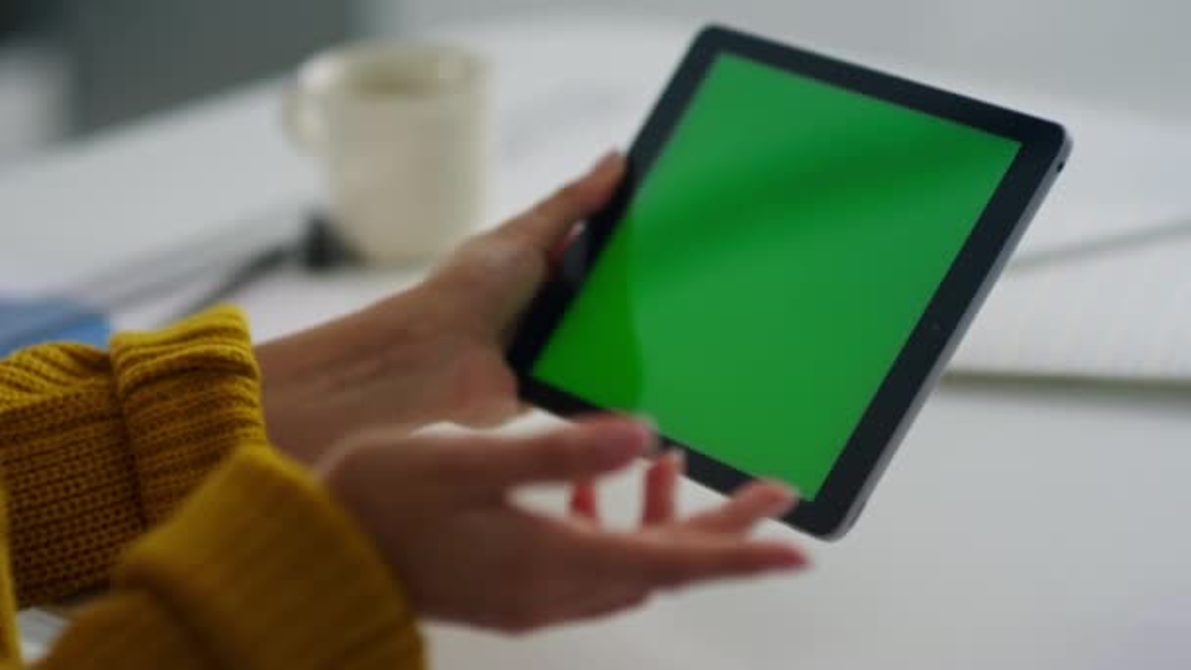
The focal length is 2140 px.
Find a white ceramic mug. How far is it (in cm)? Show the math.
Position in the image: (396, 143)
Endpoints: (363, 44), (433, 257)
Apparent size = sqrt((433 - 363)**2 + (257 - 44)**2) = 224 px
Physical size ~ 10.9 cm
Distance = focal length * physical size / apparent size = 2140 * 10.9 / 224 = 104.1 cm
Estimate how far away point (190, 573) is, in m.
0.644
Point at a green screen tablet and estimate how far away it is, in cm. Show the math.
Position in the image: (788, 265)
Endpoints: (561, 410), (996, 108)
Apparent size = sqrt((996 - 561)**2 + (410 - 108)**2) = 530 px
Physical size ~ 20.3 cm
Distance = focal length * physical size / apparent size = 2140 * 20.3 / 530 = 82.0 cm
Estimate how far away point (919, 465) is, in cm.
86.3
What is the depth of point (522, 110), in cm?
122.6
